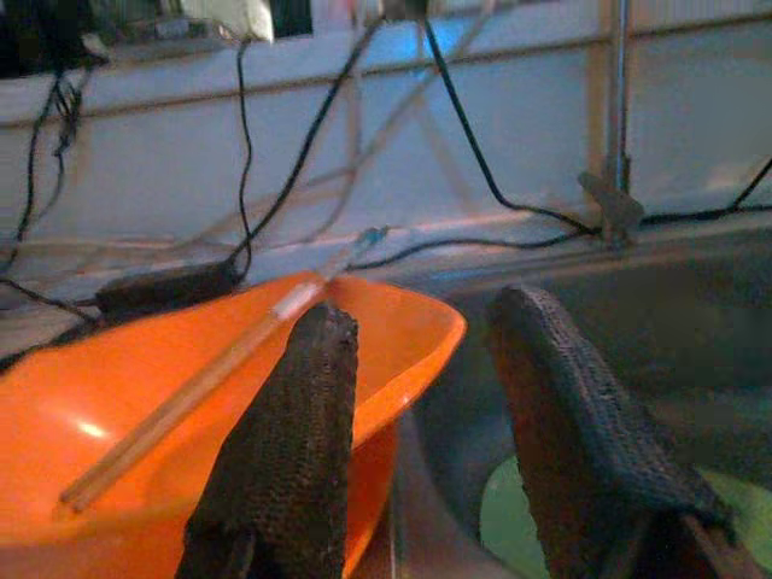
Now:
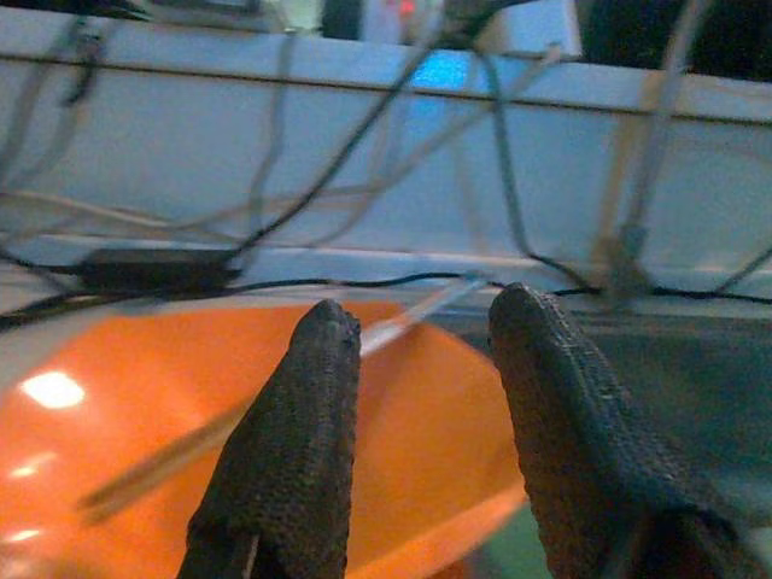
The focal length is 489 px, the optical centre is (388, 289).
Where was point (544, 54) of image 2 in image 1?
[481, 6]
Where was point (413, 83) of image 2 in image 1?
[361, 65]
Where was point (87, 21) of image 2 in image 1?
[64, 75]
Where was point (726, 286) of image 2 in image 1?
[742, 199]
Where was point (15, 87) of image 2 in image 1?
[19, 150]
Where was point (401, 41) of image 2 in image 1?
[348, 25]
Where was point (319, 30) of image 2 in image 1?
[273, 33]
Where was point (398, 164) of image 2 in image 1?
[369, 145]
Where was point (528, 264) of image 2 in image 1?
[520, 217]
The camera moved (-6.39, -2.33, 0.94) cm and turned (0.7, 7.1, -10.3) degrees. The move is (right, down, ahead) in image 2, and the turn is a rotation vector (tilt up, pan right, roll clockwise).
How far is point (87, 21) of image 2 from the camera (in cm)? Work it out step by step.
Match in image 1: (64, 75)
Lens distortion: small
Without the rotation = (64, 75) rotated by (-0.7, -7.1, 10.3) degrees = (20, -2)
Disparity in x = 20 - 87 = -67 px
Pixels from centre = 20 - 388 = -368 px
Depth = (focal length × move right - pixels from centre × move ahead) / disparity = (489 × (-6.39) - (-368) × 0.94) / (-67) = (-3124.71 - (-345.92)) / (-67) = -2778.79 / (-67) = 41.5 cm
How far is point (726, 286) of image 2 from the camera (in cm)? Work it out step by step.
Match in image 1: (742, 199)
Lens distortion: small
Without the rotation = (742, 199) rotated by (-0.7, -7.1, 10.3) degrees = (665, 266)
Disparity in x = 665 - 726 = -61 px
Pixels from centre = 665 - 388 = 277 px
Depth = (focal length × move right - pixels from centre × move ahead) / disparity = (489 × (-6.39) - 277 × 0.94) / (-61) = (-3124.71 - 260.38) / (-61) = -3385.09 / (-61) = 55.5 cm
